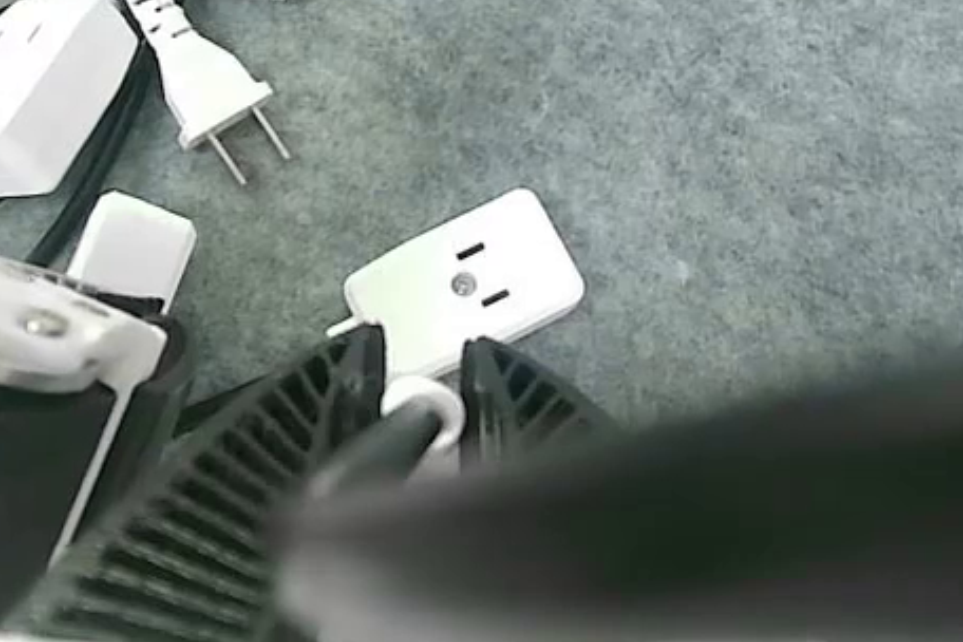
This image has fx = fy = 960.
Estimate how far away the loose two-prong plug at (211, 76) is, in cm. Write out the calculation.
Actual size ≈ 2.0 cm
Endpoints: (163, 96), (242, 65)
Size in pixels = √((242 − 163)² + (96 − 65)²) = 85 px
Depth = focal length × actual size / size in pixels = 960 × 2.0 / 85 = 22.6 cm
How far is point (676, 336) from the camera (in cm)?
24.1
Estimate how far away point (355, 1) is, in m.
0.26
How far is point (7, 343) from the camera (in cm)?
12.9
